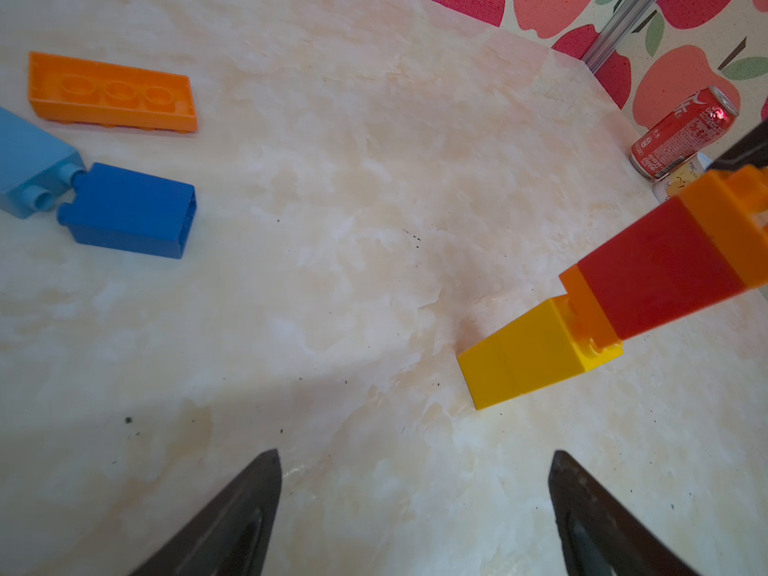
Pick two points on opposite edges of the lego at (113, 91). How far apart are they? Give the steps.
True size ≈ 3.3 cm
Edge pixels: (108, 126), (117, 65)
Size in pixels = √((117 - 108)² + (126 - 65)²) = 62 px
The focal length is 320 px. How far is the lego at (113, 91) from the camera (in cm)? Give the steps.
Distance = focal length · true size / size in pixels = 320 · 3.3 / 62 = 17.0 cm
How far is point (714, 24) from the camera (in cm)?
56.2
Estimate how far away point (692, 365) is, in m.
0.32
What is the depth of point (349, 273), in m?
0.19
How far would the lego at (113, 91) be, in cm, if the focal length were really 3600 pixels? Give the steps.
Distance = focal length · true size / size in pixels = 3600 · 3.3 / 62 = 191.6 cm
